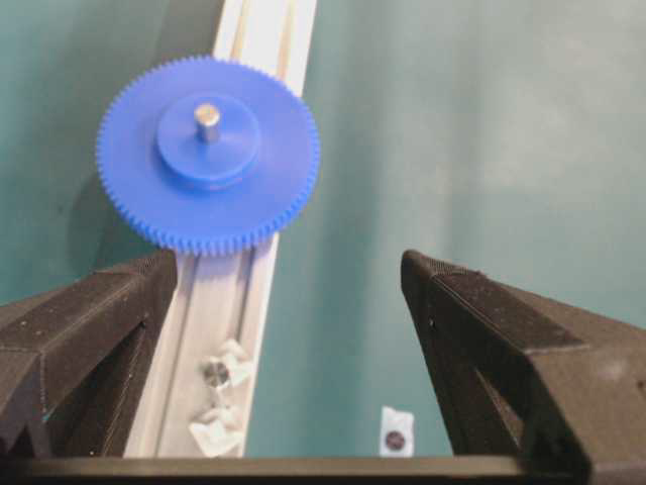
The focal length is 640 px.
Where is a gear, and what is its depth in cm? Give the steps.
Pixel: (207, 143)
Edge pixels: (102, 122), (310, 192)
Apparent size = √((310 − 102)² + (192 − 122)²) = 219 px
Real size ≈ 12.0 cm
Depth = focal length × real size ÷ apparent size = 640 × 12.0 ÷ 219 = 35.1 cm
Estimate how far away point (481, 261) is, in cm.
39.0
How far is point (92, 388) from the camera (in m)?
0.134
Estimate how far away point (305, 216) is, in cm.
40.0
